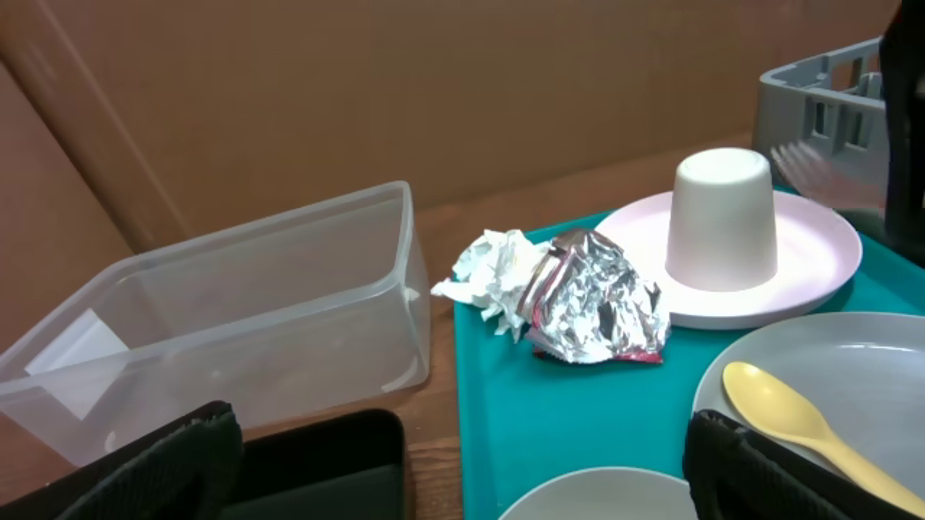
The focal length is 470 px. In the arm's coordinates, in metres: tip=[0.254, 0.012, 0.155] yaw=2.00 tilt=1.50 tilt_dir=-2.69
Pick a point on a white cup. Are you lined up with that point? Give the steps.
White cup: at (723, 217)
Where the gripper would land if lowered vertically: below the image
Gap right in the image ≈ 0.154 m
Gap up in the image ≈ 0.220 m
Image right, in the arm's axes = (cos(yaw), sin(yaw)) = (cos(2.00), sin(2.00)) = (-0.416, 0.909)
Image up, in the arm's axes = (-sin(yaw), cos(yaw)) = (-0.909, -0.416)
Move = gap right * image right + gap up * image up = 0.154 * (-0.416, 0.909) + 0.220 * (-0.909, -0.416) = (-0.264, 0.048) m
New position = tip + move = (0.254, 0.012) + (-0.264, 0.048) = (-0.010, 0.060) m
Distance to move = sqrt((-0.264)^2 + 0.048^2) = 0.268 m
Lined up (within 0.02 m)? 0.268 >= 0.02, so no
